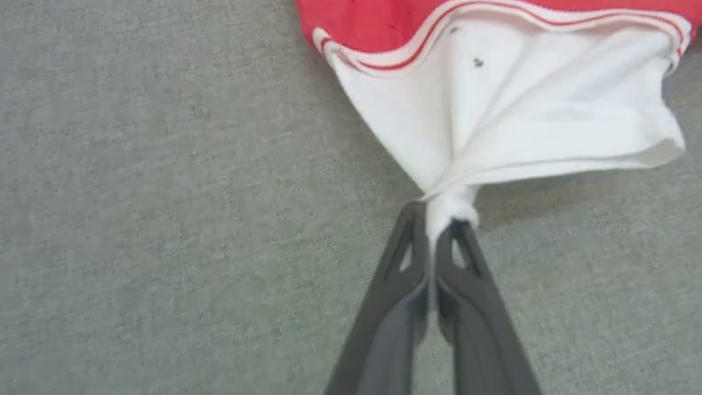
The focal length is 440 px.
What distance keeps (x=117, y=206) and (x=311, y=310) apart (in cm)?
8.0

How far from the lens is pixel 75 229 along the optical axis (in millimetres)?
165

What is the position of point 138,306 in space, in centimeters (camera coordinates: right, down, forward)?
(-6.9, 3.6, 15.3)

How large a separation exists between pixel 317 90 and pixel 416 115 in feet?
0.166

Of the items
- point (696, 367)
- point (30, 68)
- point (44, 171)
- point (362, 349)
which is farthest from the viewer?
point (30, 68)

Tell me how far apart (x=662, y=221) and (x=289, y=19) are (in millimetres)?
183

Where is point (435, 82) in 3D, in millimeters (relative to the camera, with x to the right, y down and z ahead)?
(31, -43, 157)

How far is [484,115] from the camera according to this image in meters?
0.139

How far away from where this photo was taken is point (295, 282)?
0.154 metres

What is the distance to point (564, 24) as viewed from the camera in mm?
159

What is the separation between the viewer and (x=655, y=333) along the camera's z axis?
5.67 inches

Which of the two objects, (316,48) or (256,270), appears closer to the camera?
(256,270)

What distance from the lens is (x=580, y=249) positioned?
0.154 m

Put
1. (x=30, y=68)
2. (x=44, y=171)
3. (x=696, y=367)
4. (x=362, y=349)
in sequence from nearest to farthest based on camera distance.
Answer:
1. (x=362, y=349)
2. (x=696, y=367)
3. (x=44, y=171)
4. (x=30, y=68)

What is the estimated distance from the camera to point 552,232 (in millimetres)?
156

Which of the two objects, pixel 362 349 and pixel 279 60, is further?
pixel 279 60

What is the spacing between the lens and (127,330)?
15.1cm

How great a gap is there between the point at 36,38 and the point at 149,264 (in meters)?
0.123

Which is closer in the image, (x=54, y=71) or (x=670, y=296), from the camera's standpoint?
(x=670, y=296)

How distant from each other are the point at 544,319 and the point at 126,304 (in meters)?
0.142

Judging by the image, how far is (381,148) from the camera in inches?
6.76

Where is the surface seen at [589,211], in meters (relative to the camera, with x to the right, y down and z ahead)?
(0.094, 0.005, 0.159)

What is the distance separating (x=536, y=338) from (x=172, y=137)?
155 millimetres
